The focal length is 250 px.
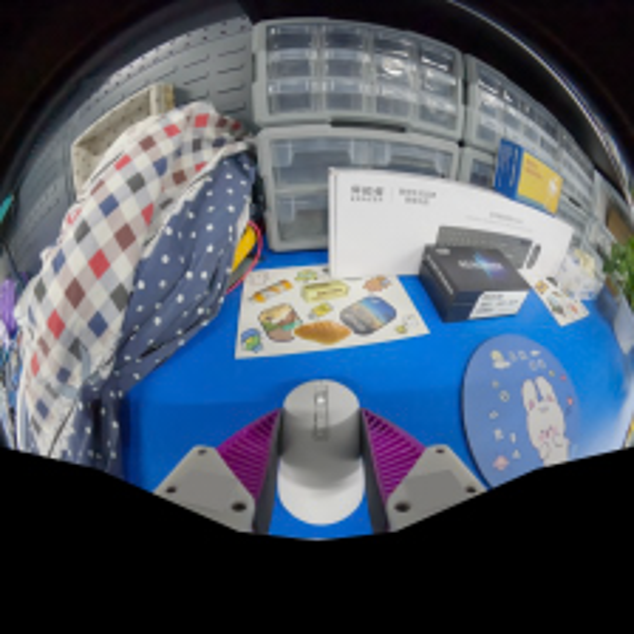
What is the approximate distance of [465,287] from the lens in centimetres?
23.7

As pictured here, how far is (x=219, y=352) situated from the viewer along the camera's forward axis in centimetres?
24.7

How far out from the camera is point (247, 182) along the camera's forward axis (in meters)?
0.272

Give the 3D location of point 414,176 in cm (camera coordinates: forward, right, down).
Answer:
(24.5, 11.6, -16.6)

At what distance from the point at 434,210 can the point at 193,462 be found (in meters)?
0.328

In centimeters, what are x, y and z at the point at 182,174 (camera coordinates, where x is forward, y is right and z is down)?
(24.5, -17.5, -18.4)

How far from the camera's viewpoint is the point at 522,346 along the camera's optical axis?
233mm

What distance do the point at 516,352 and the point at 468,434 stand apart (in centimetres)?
13.9

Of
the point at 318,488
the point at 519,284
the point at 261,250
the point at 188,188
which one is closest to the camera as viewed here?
the point at 318,488

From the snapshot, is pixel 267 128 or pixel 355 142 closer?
pixel 267 128

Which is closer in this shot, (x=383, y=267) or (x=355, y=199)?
(x=355, y=199)

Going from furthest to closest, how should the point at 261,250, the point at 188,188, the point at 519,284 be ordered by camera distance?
the point at 261,250, the point at 519,284, the point at 188,188

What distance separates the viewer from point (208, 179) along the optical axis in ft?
0.757

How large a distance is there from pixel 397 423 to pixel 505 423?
11.8 cm

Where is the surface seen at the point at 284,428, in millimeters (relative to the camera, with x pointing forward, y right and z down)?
(134, -19, 66)

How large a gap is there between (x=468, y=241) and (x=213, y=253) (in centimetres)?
32.6

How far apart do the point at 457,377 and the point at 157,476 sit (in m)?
0.304

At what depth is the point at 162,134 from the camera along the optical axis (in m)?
0.172

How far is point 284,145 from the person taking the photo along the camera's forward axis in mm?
249

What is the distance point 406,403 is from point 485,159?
14.49 inches

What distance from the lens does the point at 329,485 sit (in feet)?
0.412

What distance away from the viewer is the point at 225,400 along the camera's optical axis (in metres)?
0.208

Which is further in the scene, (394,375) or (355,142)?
(355,142)
